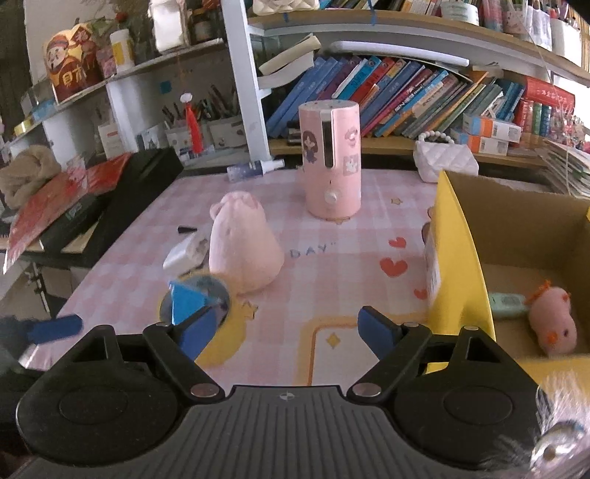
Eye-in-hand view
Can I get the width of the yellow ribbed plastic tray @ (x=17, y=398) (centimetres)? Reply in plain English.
I can't answer that: there isn't a yellow ribbed plastic tray in the photo.
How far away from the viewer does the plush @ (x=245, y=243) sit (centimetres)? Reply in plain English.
Measured from the camera, the plush @ (x=245, y=243) is 27.4 centimeters away.
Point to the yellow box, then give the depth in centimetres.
(x=457, y=258), 18.1 centimeters
